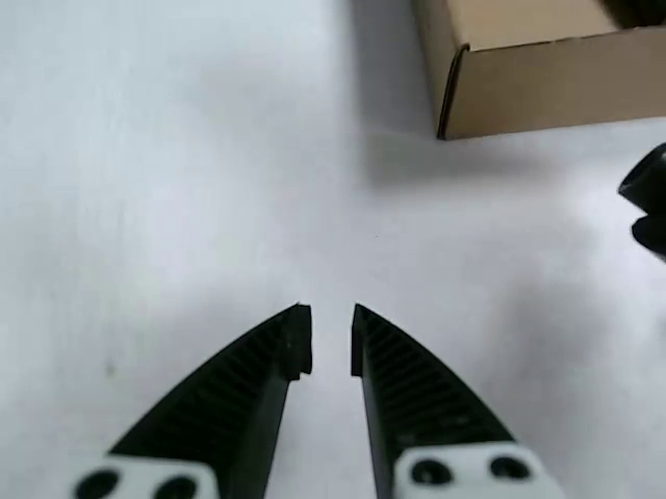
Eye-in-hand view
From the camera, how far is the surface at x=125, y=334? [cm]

17.1 cm

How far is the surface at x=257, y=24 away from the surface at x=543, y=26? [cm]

12.6 cm

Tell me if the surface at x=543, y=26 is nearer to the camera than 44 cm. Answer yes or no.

yes

